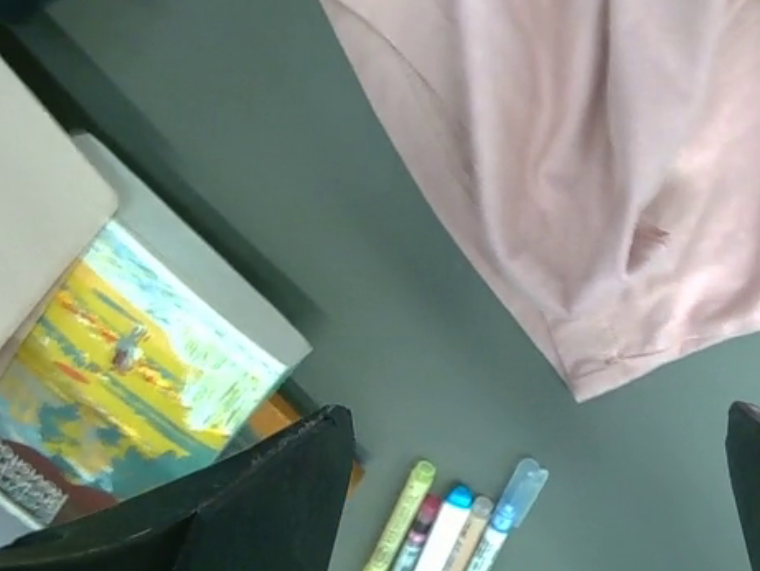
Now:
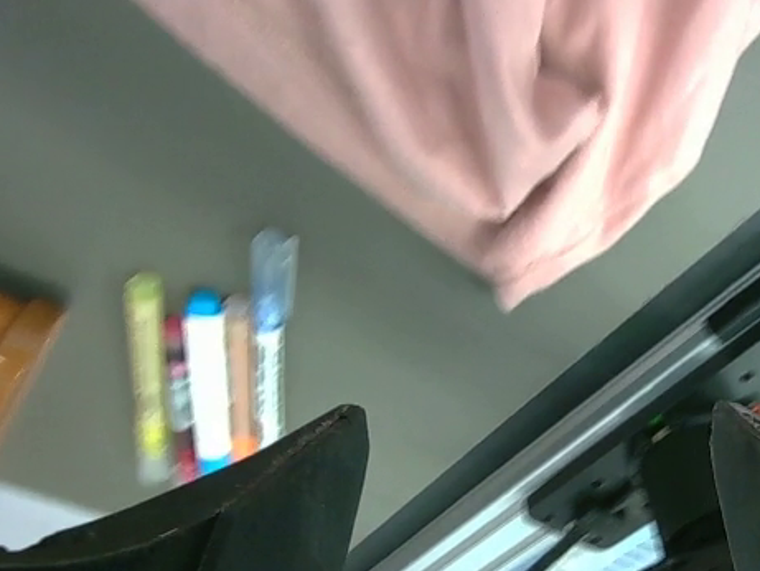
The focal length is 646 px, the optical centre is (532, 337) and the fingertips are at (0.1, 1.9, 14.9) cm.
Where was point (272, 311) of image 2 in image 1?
[509, 518]
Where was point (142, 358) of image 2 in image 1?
[400, 522]
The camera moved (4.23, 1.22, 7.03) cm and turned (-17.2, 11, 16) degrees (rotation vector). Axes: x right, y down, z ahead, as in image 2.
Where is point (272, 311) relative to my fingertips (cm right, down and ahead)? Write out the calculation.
Match in image 1: (509, 518)
Lens distortion: small
With the camera's turn undone = (509, 518) rotated by (17.2, -11, -16) degrees = (410, 340)
Parallax in x = 410 - 272 = 138 px
Pixels from centre = 410 - 532 = -122 px
Depth = (focal length * move right - pixels from centre * move ahead) / parallax = (646 * 4.23 - (-122) * 7.03) / 138 = (2732.58 - (-857.66)) / 138 = 3590.24 / 138 = 26.0 cm
Right of the camera = (x - centre x) * depth / focal length = (272 - 532) * 26.0 / 646 = -10.5 cm
Down from the camera = (y - centre y) * depth / focal length = (311 - 337) * 26.0 / 646 = -1.0 cm
Offset = (right, down, depth) - fingertips = (-10.5, -1.0, 26.0) - (0.1, 1.9, 14.9) = (-10.6, -2.9, 11.1) cm
Is that point where the fingertips would close? no
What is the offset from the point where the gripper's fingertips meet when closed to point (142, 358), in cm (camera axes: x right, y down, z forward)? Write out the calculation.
Match in image 1: (400, 522)
Lens distortion: small
With the camera's turn undone = (400, 522) rotated by (17.2, -11, -16) degrees = (305, 376)
Parallax in x = 305 - 142 = 163 px
Pixels from centre = 305 - 532 = -227 px
Depth = (focal length * move right - pixels from centre * move ahead) / parallax = (646 * 4.23 - (-227) * 7.03) / 163 = (2732.58 - (-1595.81)) / 163 = 4328.39 / 163 = 26.6 cm
Right of the camera ~ -16.3 cm
Down from the camera ~ 0.9 cm
Offset = (right, down, depth) - fingertips = (-16.3, 0.9, 26.6) - (0.1, 1.9, 14.9) = (-16.4, -1.0, 11.7) cm
Is that point where the fingertips would close? no
